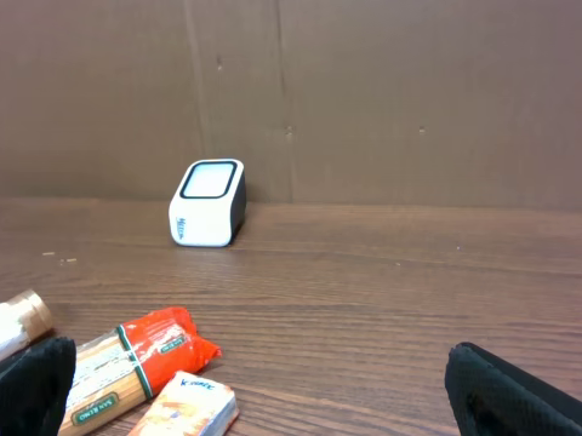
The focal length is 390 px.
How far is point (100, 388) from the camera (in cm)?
29.7
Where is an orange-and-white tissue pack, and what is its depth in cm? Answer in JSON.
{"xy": [193, 411], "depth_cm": 27.1}
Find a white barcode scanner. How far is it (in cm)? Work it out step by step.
Position in the image: (209, 199)
Edges: (171, 202), (245, 202)
Size in the image = 245 - 171 = 74 px
Real size ≈ 10.6 cm
Depth = focal length × real size / size in the image = 390 × 10.6 / 74 = 55.9 cm
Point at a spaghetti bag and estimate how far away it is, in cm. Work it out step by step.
Position in the image: (131, 361)
Edges: (108, 335), (144, 400)
Size in the image = √((144 - 108)² + (400 - 335)²) = 74 px
Real size ≈ 6.4 cm
Depth = focal length × real size / size in the image = 390 × 6.4 / 74 = 33.7 cm
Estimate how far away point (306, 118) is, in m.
0.60
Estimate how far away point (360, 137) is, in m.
0.58
